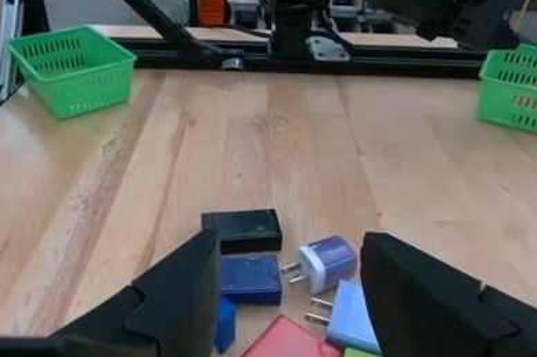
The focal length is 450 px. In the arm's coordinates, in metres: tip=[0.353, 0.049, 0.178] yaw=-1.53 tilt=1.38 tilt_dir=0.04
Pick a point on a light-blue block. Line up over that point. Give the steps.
Light-blue block: pixel (355, 317)
Spot straight below the gripper: below the image
Error right in the image ≈ 0.055 m
Error up in the image ≈ 0.101 m
Image right, in the arm's axes = (cos(yaw), sin(yaw)) = (cos(-1.53), sin(-1.53)) = (0.041, -0.999)
Image up, in the arm's axes = (-sin(yaw), cos(yaw)) = (0.999, 0.041)
Move = error right × image right + error up × image up = 0.055 × (0.041, -0.999) + 0.101 × (0.999, 0.041) = (0.103, -0.051) m
Target = tip + move = (0.353, 0.049) + (0.103, -0.051) = (0.456, -0.002) m
Length of the move = √(0.103² + (-0.051)²) = 0.115 m
Lined up before the move (within 0.02 m)? 0.115 ≥ 0.02, so no
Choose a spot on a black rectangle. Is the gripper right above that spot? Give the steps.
Black rectangle: pixel (241, 229)
Spot straight below the gripper: below the image
Error right in the image ≈ -0.015 m
Error up in the image ≈ 0.190 m
Image right, in the arm's axes = (cos(yaw), sin(yaw)) = (cos(-1.53), sin(-1.53)) = (0.041, -0.999)
Image up, in the arm's axes = (-sin(yaw), cos(yaw)) = (0.999, 0.041)
Move = error right × image right + error up × image up = -0.015 × (0.041, -0.999) + 0.190 × (0.999, 0.041) = (0.189, 0.023) m
Target = tip + move = (0.353, 0.049) + (0.189, 0.023) = (0.542, 0.072) m
Length of the move = √(0.189² + 0.023²) = 0.190 m
Lined up (within 0.02 m)? 0.190 ≥ 0.02, so no
